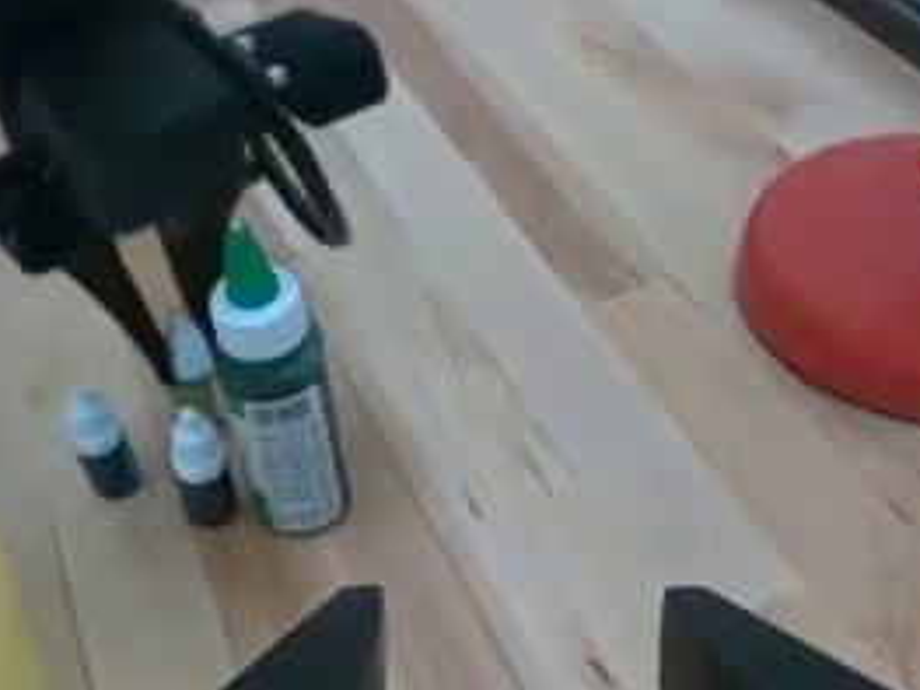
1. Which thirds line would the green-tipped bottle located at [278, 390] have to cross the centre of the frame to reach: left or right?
right
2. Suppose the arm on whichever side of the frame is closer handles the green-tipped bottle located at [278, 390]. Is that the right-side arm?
no
